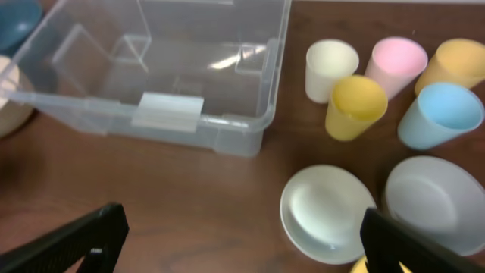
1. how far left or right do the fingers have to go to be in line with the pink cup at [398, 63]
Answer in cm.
Right: 26 cm
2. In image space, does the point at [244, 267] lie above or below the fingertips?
Below
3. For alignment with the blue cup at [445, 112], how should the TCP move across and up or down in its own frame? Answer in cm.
Right: 30 cm, then down: 5 cm
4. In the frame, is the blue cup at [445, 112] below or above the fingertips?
Above
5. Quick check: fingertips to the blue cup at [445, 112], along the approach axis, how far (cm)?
27 cm
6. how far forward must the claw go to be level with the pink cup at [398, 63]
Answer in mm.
345 mm
